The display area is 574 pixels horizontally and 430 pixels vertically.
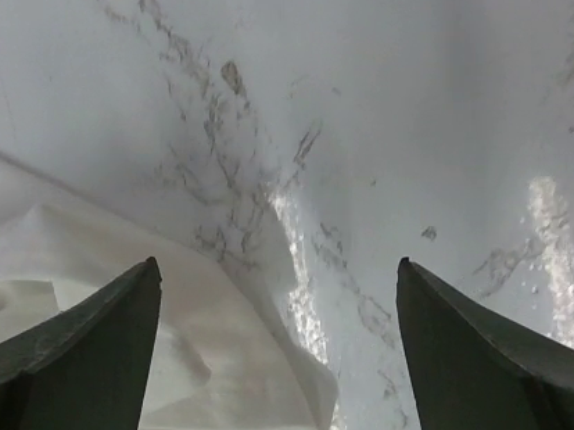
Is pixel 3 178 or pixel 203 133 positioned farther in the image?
pixel 3 178

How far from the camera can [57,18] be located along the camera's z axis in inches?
9.06

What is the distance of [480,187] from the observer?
191 millimetres

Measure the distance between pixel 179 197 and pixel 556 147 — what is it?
0.474ft

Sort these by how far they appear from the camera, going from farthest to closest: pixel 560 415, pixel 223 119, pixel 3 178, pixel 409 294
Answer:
1. pixel 3 178
2. pixel 223 119
3. pixel 409 294
4. pixel 560 415

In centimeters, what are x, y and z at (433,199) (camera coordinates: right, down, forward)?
(5.3, -0.6, 19.7)

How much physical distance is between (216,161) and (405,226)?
7.9 centimetres

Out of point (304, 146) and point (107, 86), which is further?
point (107, 86)

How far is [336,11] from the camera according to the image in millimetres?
195

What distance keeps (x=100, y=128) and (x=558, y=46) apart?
0.180m

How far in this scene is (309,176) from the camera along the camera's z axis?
0.209 m

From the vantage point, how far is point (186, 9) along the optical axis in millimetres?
212

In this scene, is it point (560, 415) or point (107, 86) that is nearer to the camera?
point (560, 415)

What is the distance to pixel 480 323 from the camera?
0.099 m

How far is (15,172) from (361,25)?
6.75 inches

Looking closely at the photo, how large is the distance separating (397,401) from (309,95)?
0.124 metres

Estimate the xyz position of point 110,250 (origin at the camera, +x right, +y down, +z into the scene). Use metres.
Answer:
(-0.077, 0.015, 0.235)

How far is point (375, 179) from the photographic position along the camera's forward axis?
0.202 m

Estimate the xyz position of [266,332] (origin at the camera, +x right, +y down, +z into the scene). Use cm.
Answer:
(-0.8, 4.9, 22.7)

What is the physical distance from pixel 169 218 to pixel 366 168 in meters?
0.087

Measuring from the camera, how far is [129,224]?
0.779ft

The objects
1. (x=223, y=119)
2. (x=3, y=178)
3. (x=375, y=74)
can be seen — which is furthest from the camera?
(x=3, y=178)

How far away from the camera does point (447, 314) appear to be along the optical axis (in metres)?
0.105
